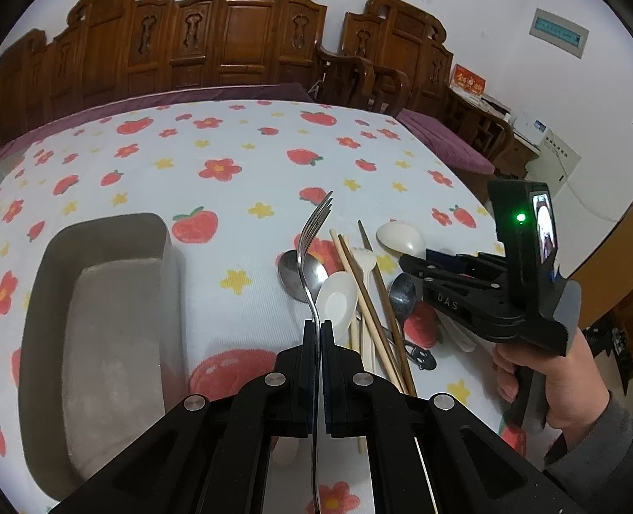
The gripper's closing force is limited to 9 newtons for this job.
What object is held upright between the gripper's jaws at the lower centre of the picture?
It is a metal fork.
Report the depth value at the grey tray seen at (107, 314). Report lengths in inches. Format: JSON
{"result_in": 6.3}
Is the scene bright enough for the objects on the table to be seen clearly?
Yes, the scene is bright enough for the objects on the table to be seen clearly.
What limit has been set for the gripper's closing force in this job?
The gripper's closing force is limited to 9 newtons.
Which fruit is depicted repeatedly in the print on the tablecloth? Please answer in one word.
Strawberry
